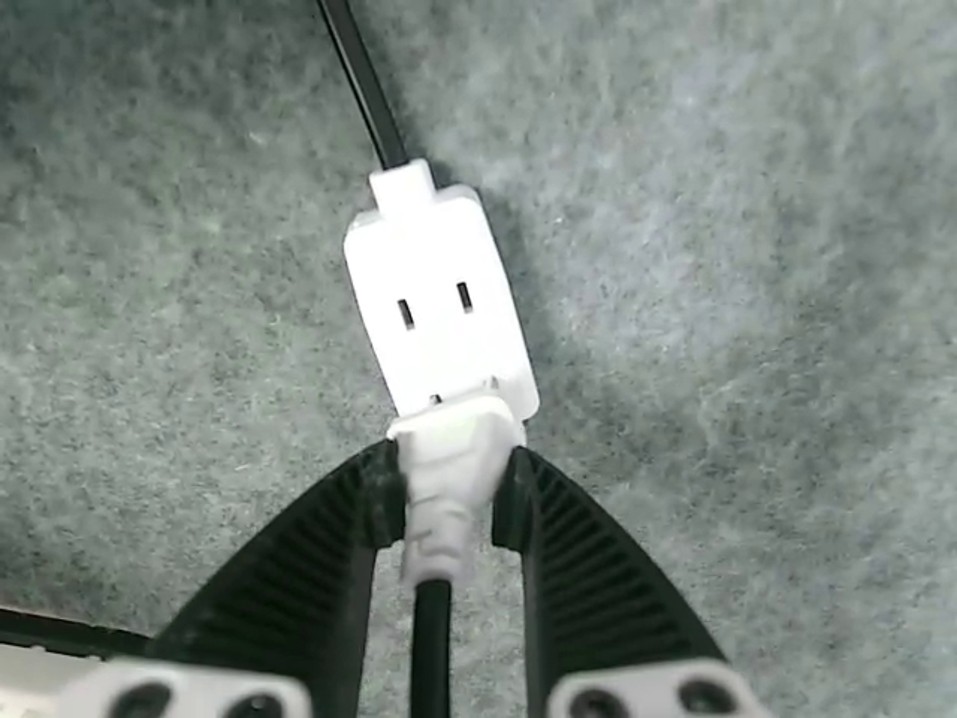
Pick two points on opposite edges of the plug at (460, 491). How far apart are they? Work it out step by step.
Actual size: about 2.9 cm
Edge pixels: (453, 400), (466, 556)
Apparent size = sqrt((466 - 453)^2 + (556 - 400)^2) = 157 px
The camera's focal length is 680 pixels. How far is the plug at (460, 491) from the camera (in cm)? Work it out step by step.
Depth = focal length * actual size / apparent size = 680 * 2.9 / 157 = 12.6 cm
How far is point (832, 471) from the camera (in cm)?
17.2
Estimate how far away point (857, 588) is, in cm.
19.0
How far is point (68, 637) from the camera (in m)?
0.19
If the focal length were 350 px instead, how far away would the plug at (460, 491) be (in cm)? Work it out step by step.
Depth = focal length * actual size / apparent size = 350 * 2.9 / 157 = 6.5 cm
